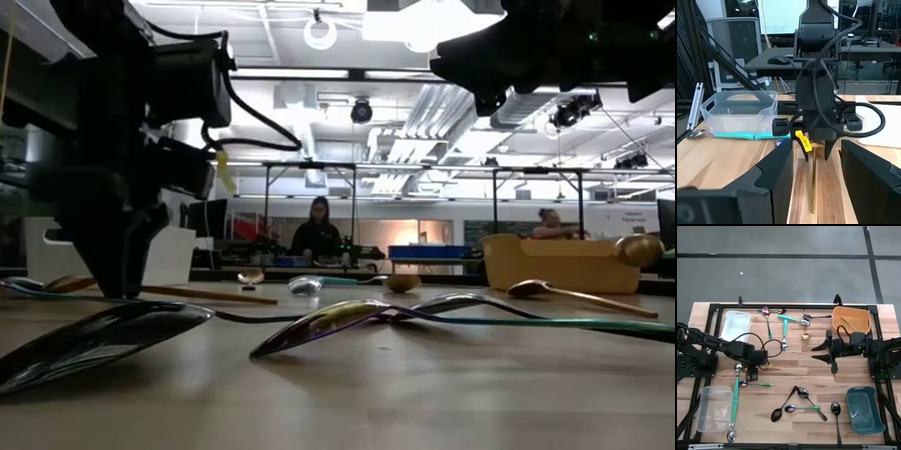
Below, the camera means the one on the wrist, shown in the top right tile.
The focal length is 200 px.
(1) what depth is the gold handle at pixel <814, 186> at
Solution: 376 millimeters
(2) In the picture from the camera on the wrist, what's the up/down difference between the gold handle at pixel <814, 186> and the gripper's direction line?
Solution: down by 207 millimeters
